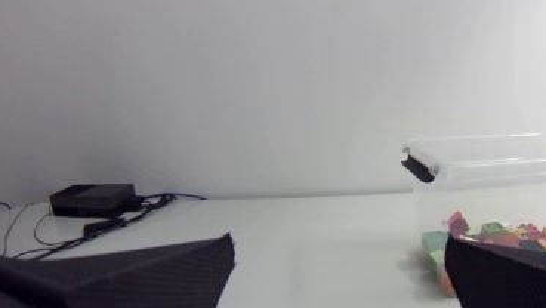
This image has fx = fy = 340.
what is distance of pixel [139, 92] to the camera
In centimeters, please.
83.9cm

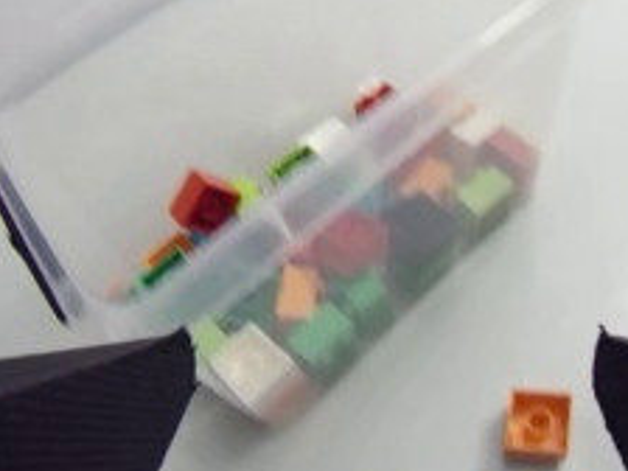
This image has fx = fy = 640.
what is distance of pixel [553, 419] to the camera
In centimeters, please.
29.3cm

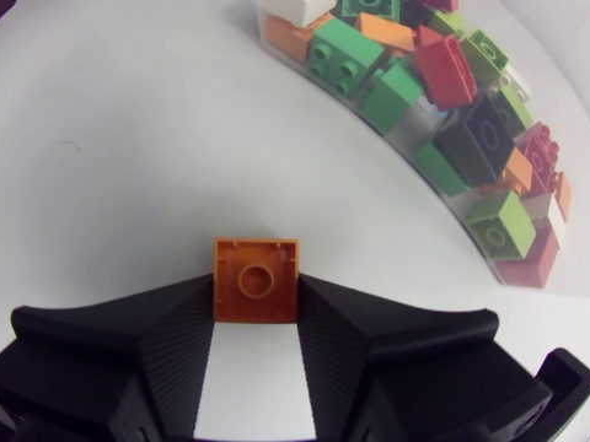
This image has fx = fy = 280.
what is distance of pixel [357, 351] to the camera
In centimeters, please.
4.8cm

